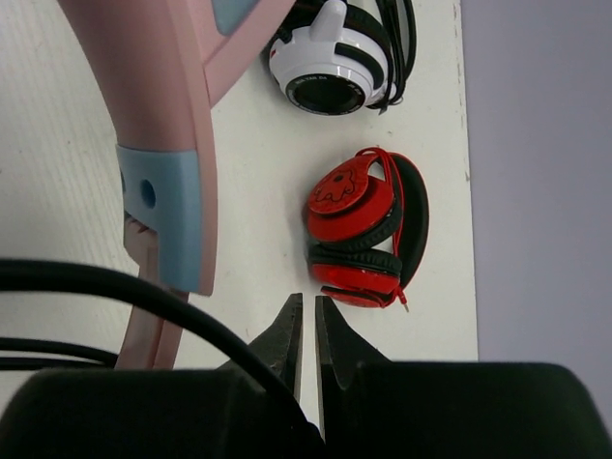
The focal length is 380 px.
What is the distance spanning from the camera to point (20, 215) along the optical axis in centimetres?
23.4

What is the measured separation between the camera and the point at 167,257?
0.179ft

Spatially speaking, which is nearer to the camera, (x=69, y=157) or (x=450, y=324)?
(x=69, y=157)

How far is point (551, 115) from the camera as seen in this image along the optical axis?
0.474 metres

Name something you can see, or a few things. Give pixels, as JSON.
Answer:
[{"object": "cable", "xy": [143, 288]}]

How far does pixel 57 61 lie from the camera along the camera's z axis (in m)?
0.236

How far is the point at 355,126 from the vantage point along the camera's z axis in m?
0.408

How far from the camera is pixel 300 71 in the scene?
0.282m

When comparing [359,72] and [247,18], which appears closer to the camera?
[247,18]

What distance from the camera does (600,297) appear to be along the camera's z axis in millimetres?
500

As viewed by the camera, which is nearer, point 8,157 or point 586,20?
point 8,157

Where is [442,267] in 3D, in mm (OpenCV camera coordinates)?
(202, 56, 559)

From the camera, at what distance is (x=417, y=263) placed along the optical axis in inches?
17.54

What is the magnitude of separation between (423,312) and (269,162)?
1.102ft

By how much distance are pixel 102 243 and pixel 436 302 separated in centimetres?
46.0

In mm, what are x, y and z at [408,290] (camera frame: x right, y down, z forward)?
(138, 82, 511)

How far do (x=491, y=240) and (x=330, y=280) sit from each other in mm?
367

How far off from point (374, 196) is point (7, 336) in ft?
0.915
